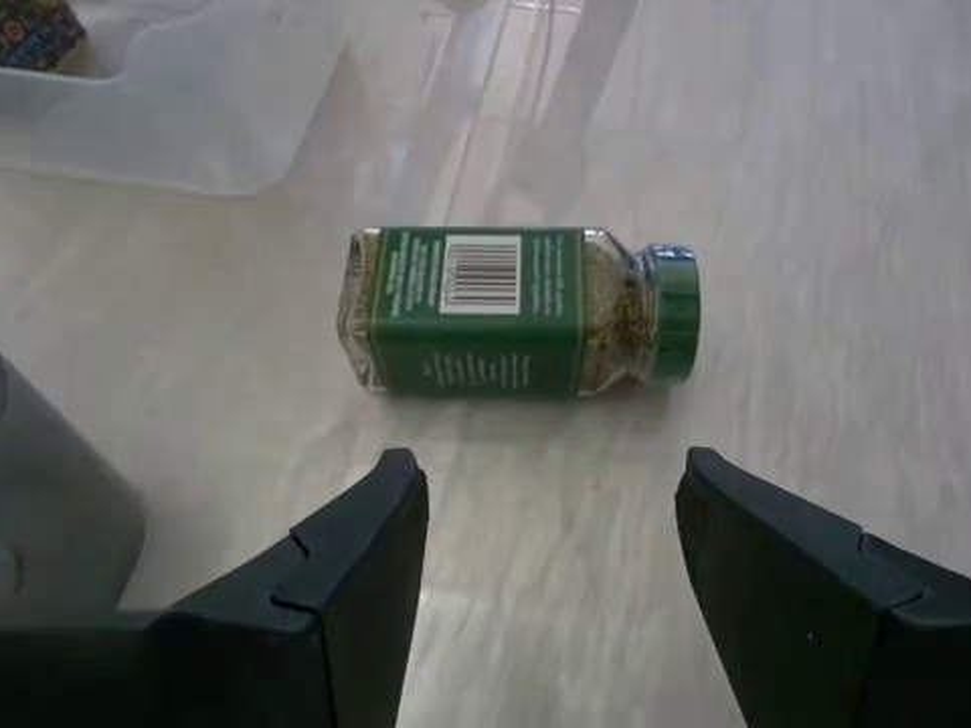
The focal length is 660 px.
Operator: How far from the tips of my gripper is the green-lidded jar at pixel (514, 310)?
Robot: 3.5 inches.
